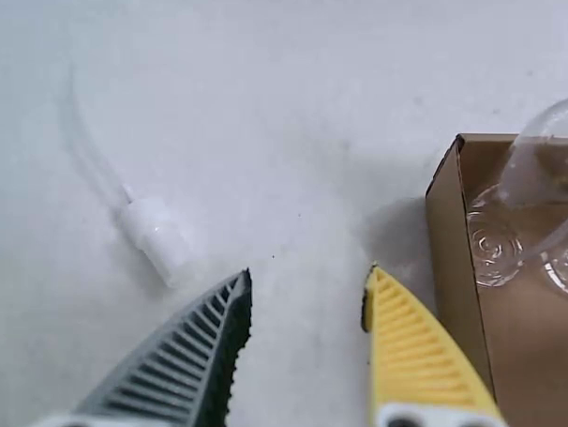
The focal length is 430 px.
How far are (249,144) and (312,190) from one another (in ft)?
0.134

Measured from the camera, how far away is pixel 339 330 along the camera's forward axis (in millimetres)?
185

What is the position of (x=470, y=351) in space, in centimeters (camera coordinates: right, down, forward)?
(6.4, 4.7, 14.7)

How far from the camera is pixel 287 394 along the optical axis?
0.174m

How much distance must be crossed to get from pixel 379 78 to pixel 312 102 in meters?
0.042

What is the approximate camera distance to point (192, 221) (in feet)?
0.658

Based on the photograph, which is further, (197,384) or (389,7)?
(389,7)

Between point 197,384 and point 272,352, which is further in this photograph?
point 272,352

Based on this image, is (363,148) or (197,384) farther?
(363,148)

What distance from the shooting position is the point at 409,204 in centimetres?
21.1

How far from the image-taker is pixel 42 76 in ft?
0.752

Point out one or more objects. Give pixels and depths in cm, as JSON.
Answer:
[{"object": "box", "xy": [450, 223], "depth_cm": 17.4}]

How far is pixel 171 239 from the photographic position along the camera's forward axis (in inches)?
7.73

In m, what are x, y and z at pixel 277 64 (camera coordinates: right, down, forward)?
(-0.003, -0.085, 0.242)

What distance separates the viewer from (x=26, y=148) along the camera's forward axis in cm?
21.1

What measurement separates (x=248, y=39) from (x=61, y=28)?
0.108m

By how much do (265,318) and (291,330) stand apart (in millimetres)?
12

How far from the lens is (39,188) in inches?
8.00
